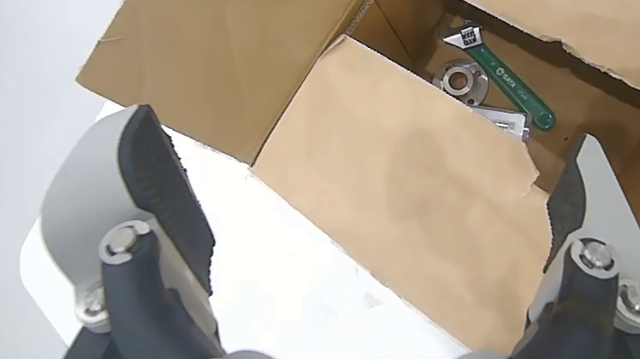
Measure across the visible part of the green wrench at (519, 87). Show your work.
Real size ≈ 13.5 cm
Opposite edges: (455, 28), (555, 121)
Size in pixels = √((555 - 455)² + (121 - 28)²) = 137 px
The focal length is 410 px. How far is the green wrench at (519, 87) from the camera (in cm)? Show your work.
Depth = focal length × real size / size in pixels = 410 × 13.5 / 137 = 40.4 cm
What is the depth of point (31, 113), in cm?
147.2
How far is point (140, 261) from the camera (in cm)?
7.4
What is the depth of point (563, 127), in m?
0.380
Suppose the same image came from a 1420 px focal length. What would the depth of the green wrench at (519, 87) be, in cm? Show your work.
Depth = focal length × real size / size in pixels = 1420 × 13.5 / 137 = 139.9 cm
